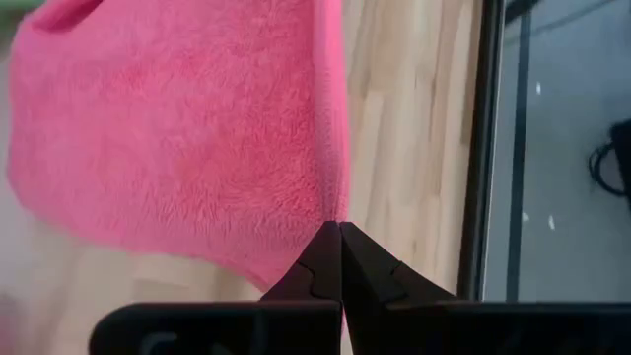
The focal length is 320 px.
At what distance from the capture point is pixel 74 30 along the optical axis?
262 millimetres

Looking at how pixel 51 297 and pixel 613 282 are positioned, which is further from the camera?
pixel 613 282

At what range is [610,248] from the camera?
163.7cm

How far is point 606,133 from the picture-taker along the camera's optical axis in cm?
175.3

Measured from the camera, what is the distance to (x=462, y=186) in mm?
403

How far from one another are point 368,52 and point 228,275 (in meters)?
0.301

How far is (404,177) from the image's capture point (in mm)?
378

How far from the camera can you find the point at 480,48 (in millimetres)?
451

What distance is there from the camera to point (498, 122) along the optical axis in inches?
16.64

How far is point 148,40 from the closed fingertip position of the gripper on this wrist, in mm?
255

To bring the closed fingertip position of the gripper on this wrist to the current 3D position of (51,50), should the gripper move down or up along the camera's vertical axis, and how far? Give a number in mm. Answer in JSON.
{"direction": "up", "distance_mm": 123}

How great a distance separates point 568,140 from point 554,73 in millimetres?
371

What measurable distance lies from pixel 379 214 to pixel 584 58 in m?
2.157

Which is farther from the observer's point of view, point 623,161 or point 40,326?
point 623,161

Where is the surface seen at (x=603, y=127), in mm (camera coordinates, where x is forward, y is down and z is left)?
(1752, -283, -1599)

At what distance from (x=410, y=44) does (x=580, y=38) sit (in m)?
2.060

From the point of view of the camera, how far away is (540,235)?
1536 mm

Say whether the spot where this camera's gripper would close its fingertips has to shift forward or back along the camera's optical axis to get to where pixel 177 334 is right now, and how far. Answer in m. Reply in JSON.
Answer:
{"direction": "back", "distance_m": 0.074}

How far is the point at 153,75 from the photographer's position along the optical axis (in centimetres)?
26.3

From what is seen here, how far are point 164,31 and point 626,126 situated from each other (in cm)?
237.9

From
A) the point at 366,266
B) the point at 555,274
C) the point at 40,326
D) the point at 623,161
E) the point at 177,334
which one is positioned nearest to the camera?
the point at 177,334

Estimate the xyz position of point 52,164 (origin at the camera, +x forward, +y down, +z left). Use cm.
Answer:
(25.8, -1.2, 21.4)

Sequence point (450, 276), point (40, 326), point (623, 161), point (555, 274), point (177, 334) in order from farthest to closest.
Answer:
point (623, 161) → point (555, 274) → point (450, 276) → point (40, 326) → point (177, 334)

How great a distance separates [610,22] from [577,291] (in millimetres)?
1600

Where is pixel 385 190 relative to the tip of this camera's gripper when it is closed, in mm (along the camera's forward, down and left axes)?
(258, -5, -70)

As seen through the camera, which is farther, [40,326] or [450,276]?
[450,276]

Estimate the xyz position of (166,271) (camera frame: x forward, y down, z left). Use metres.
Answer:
(0.284, 0.083, 0.133)
